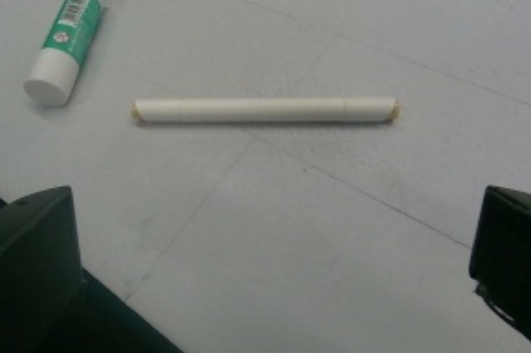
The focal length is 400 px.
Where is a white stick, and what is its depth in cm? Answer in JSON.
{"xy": [266, 110], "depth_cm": 21.7}
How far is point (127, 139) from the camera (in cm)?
23.2
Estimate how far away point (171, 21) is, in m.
0.28
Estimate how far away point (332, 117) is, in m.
0.21
